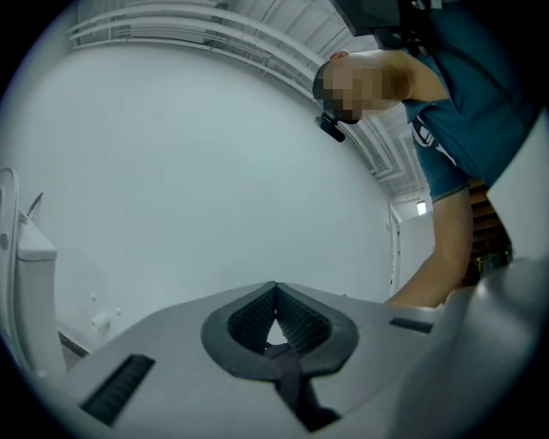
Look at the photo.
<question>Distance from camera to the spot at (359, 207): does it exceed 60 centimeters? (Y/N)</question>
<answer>Y.</answer>
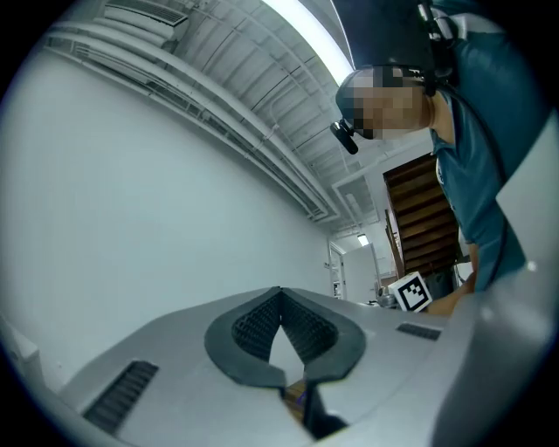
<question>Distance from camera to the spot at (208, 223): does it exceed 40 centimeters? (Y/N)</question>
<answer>Y.</answer>
